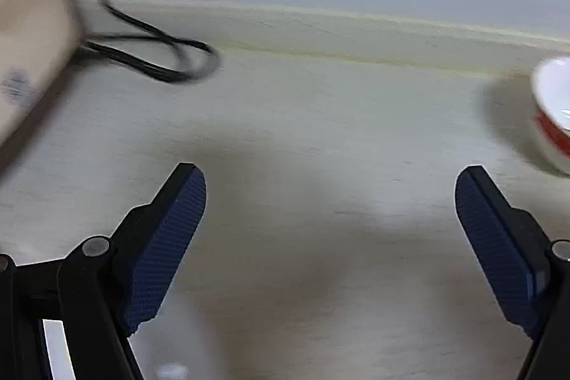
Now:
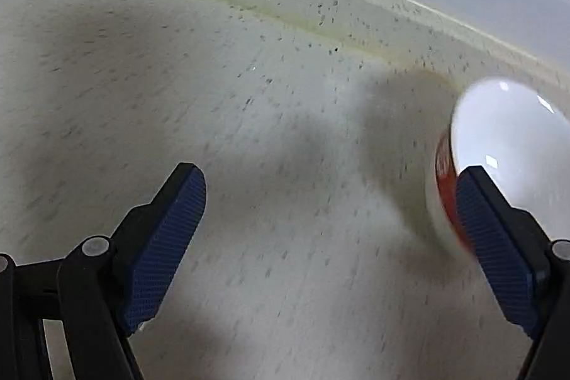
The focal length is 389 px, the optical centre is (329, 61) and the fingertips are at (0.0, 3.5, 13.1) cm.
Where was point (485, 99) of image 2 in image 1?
[550, 74]
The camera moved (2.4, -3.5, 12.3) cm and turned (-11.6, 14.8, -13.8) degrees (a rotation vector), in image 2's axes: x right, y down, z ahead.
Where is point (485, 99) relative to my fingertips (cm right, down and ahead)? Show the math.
Same point in image 1: (550, 74)
Lens distortion: too large to triangulate
Depth ≈ 17.4 cm
Right of the camera ≈ 7.4 cm
Down from the camera ≈ 1.8 cm
Offset = (right, down, depth) - fingertips = (7.4, 1.8, 17.4) - (0.0, 3.5, 13.1) = (7.4, -1.7, 4.3) cm
Would the fingertips close on that exact spot? no
